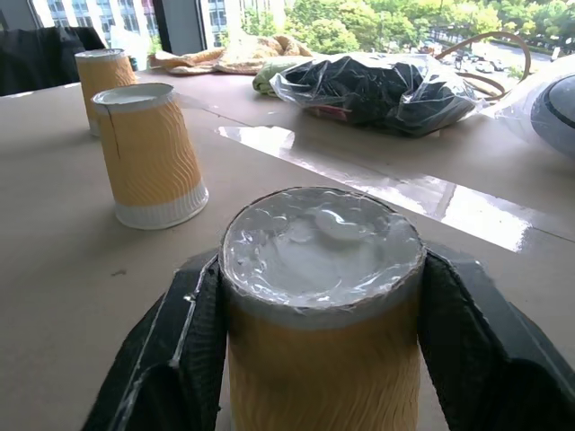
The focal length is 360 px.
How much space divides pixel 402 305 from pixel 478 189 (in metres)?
0.221

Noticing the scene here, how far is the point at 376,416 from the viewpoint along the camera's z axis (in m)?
0.083

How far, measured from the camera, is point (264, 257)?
0.090m

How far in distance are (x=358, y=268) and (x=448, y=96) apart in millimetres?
322

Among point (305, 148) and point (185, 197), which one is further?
point (305, 148)

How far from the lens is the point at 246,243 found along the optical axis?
93 millimetres

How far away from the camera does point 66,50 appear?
36.45 inches

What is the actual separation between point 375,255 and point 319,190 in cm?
3.0

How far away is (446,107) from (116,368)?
0.366 metres

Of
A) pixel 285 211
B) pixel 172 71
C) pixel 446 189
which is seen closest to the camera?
pixel 285 211

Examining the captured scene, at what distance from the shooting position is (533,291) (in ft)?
0.557

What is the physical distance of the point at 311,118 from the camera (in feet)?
1.390

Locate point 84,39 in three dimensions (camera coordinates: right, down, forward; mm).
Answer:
(-538, -477, 951)

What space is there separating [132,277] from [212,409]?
136mm

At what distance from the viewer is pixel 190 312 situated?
67 mm

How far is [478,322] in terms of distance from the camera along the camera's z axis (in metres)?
0.062

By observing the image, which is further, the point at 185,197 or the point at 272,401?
the point at 185,197

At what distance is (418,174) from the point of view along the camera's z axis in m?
0.285

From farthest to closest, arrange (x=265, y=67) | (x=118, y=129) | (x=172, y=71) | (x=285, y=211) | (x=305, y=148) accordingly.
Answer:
1. (x=172, y=71)
2. (x=265, y=67)
3. (x=305, y=148)
4. (x=118, y=129)
5. (x=285, y=211)

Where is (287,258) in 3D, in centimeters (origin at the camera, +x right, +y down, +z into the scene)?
(0.1, 1.1, 9.0)

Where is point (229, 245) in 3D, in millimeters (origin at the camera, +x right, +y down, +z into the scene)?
(-14, 8, 92)

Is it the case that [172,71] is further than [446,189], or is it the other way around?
[172,71]
